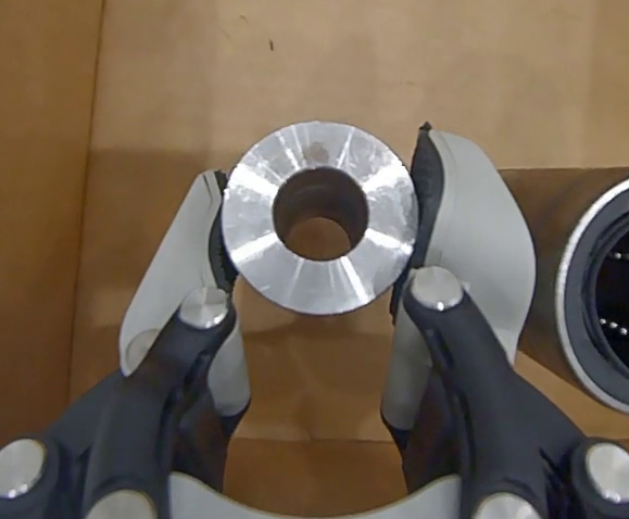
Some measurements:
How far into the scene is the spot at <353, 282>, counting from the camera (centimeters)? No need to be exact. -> 10 cm.
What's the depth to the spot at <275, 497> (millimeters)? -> 150 mm.
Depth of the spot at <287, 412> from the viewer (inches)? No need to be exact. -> 7 in.
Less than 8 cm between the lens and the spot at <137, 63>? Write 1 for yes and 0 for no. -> 0
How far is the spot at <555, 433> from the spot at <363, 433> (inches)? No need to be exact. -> 4 in.
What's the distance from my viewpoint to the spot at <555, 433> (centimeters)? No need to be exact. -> 8 cm.
